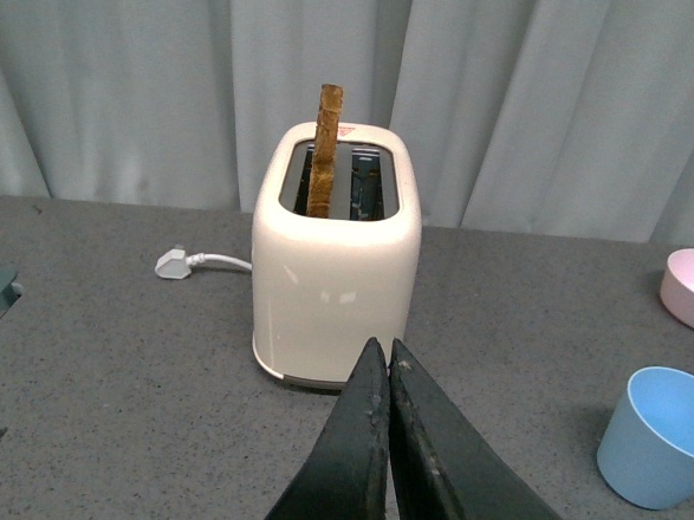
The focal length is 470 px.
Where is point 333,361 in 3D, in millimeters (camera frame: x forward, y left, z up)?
(381, 11, -82)

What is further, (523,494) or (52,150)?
(52,150)

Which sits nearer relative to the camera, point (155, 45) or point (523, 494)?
point (523, 494)

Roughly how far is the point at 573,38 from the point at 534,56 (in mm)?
42

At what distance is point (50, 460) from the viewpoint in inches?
13.37

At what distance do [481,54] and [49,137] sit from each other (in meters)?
0.556

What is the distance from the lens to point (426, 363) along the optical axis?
449 mm

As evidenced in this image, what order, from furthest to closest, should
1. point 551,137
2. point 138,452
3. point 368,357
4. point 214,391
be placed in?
point 551,137 → point 214,391 → point 138,452 → point 368,357

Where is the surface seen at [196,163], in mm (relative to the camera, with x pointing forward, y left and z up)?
(623, 199, 128)

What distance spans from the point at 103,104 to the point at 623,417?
2.098ft

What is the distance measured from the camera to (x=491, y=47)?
534mm

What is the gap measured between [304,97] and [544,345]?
1.263ft

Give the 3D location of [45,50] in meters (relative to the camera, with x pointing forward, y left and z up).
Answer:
(0.548, 0.357, 0.248)

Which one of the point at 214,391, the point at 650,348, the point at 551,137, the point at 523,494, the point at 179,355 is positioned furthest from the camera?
the point at 551,137

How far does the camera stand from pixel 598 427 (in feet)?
1.329

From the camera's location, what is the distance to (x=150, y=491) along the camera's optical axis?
327 millimetres

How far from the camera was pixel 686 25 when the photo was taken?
0.504 metres

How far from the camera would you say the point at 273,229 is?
33.0 centimetres

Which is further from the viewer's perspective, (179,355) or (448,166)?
(448,166)

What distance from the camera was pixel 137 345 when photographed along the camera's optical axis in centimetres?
43.9

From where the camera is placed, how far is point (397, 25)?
0.532m

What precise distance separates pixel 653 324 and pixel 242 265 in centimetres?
46.0

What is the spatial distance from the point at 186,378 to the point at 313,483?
38.4 centimetres
